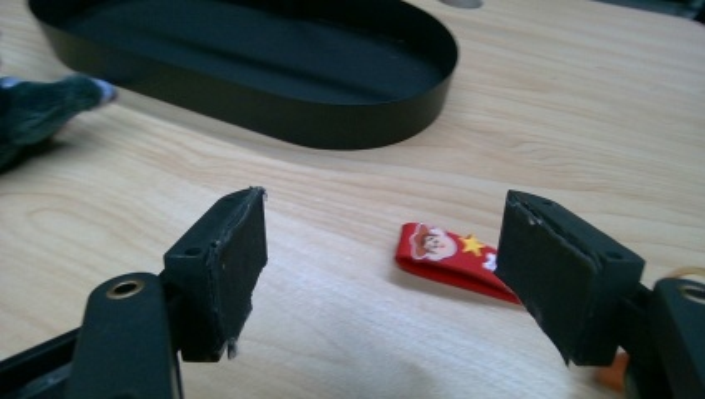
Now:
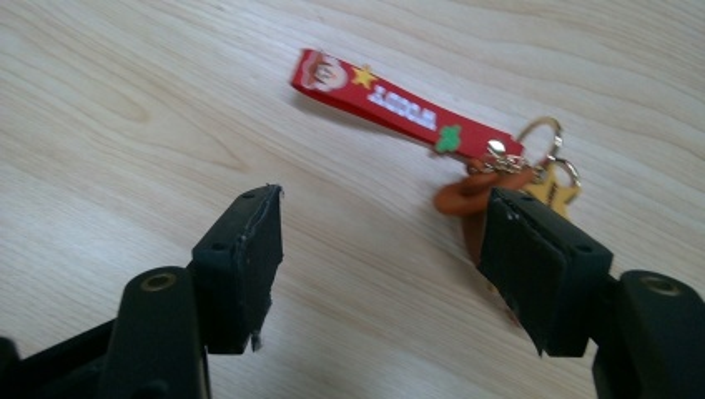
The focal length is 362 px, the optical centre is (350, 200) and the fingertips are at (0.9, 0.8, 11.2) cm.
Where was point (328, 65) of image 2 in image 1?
[435, 236]
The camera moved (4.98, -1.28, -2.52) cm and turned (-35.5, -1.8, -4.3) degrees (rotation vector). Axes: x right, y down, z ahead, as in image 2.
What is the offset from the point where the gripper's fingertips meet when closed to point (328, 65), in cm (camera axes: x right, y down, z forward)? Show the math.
In image 1: (435, 236)
Lens distortion: small
Without the rotation = (435, 236) rotated by (35.5, 1.8, 4.3) degrees = (466, 0)
Disparity in x = 466 - 328 = 138 px
Pixels from centre = 466 - 350 = 116 px
Depth = (focal length * move right - pixels from centre * move ahead) / disparity = (362 * 4.98 - 116 * (-2.52)) / 138 = (1802.76 - (-292.32)) / 138 = 2095.08 / 138 = 15.2 cm
Right of the camera = (x - centre x) * depth / focal length = (328 - 350) * 15.2 / 362 = -0.9 cm
Down from the camera = (y - centre y) * depth / focal length = (65 - 200) * 15.2 / 362 = -5.7 cm
From the fingertips = (right, down, depth) - fingertips = (-0.9, -5.7, 15.2) - (0.9, 0.8, 11.2) = (-1.8, -6.5, 4.0) cm
If I closed now, would that point be between the fingertips? no
